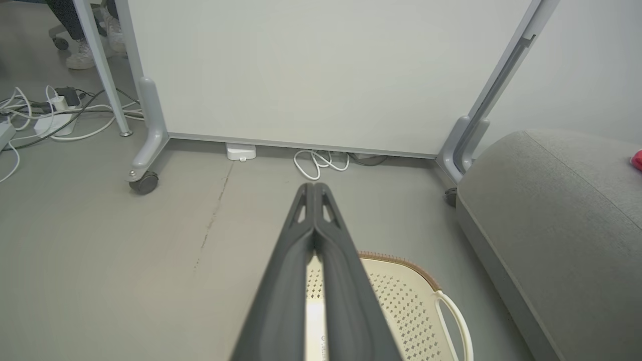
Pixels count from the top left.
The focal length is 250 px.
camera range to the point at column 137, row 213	590 millimetres
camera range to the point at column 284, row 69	645 millimetres
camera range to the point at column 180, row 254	530 millimetres
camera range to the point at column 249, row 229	610 millimetres
